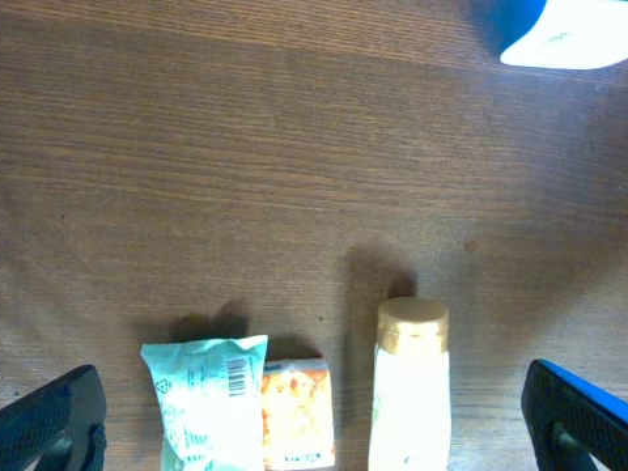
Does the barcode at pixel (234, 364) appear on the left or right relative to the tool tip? The barcode at pixel (234, 364)? left.
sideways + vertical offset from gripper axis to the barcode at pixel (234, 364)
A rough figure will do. Move 5 cm left and 12 cm down.
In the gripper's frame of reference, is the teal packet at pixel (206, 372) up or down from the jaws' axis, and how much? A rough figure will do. You'd move 13 cm down.
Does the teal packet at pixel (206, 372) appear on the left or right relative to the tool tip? The teal packet at pixel (206, 372)? left.
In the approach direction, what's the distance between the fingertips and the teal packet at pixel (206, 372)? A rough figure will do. 13 cm along the approach axis.
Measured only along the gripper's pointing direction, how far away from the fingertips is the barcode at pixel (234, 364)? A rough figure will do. The barcode at pixel (234, 364): 14 cm.
